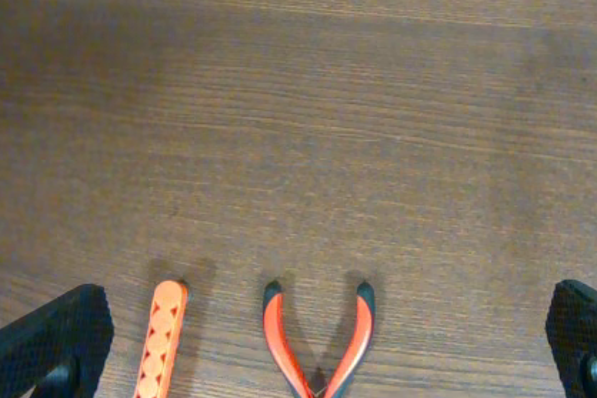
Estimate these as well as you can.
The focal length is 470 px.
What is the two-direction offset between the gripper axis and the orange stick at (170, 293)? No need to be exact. Left 11 centimeters / down 15 centimeters.
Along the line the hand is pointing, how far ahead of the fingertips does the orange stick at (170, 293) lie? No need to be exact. Approximately 16 centimeters.
